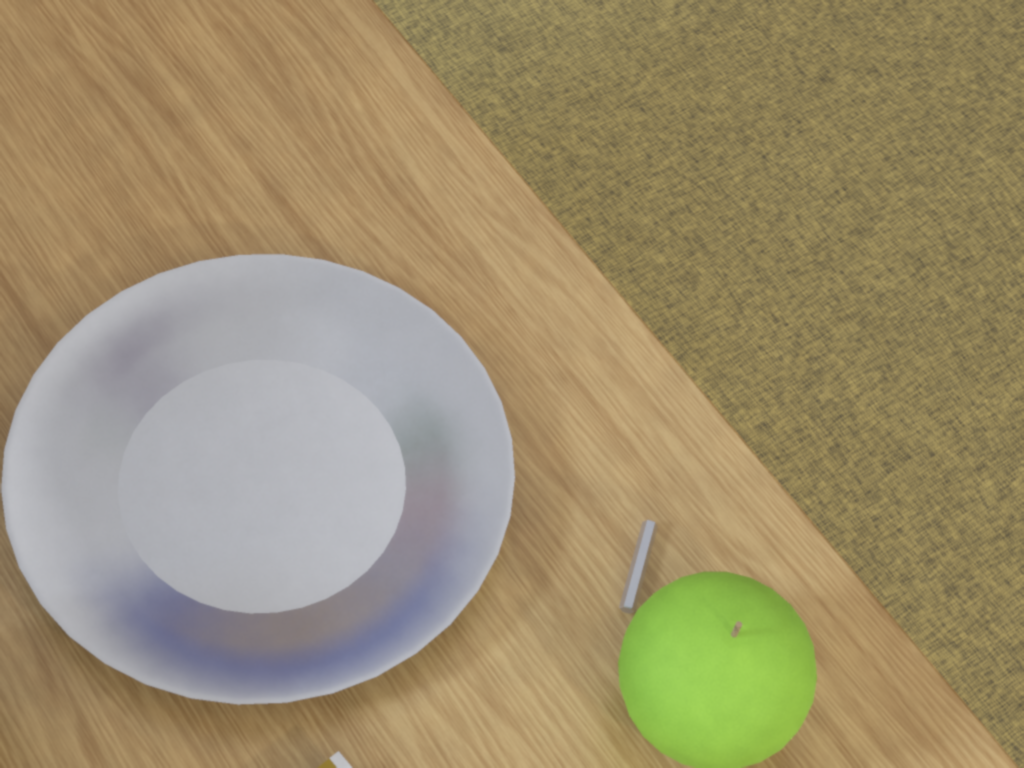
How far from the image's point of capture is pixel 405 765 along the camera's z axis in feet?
2.453

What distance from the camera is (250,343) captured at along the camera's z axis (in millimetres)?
835

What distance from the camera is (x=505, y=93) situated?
1.737 metres

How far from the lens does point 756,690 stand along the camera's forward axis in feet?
2.310

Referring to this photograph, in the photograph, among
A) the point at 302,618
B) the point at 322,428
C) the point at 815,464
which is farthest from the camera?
the point at 815,464

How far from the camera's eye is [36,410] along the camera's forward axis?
79.5 cm

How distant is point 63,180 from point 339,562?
0.797 feet

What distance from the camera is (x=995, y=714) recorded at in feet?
4.779

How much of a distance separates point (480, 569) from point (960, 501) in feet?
2.867

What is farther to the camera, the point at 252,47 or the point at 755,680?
the point at 252,47

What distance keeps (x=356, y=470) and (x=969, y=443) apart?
901 millimetres

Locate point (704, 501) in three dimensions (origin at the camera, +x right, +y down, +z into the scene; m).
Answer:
(0.086, 0.052, 0.821)

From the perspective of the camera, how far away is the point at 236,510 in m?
0.795

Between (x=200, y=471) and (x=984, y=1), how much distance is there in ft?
4.210

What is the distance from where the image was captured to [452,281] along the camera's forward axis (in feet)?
2.854

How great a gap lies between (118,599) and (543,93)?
106.2 centimetres

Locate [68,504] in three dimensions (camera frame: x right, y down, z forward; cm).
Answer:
(-18.9, 5.1, 78.1)

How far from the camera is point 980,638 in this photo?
148.9 cm

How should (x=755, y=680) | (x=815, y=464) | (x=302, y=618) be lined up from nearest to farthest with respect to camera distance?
(x=755, y=680)
(x=302, y=618)
(x=815, y=464)

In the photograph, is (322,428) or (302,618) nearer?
(302,618)

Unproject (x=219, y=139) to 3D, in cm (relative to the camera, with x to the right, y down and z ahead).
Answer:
(-14.3, -12.0, 90.1)

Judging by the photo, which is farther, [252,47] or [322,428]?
[252,47]

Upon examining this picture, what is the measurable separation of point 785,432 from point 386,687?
86.2 centimetres
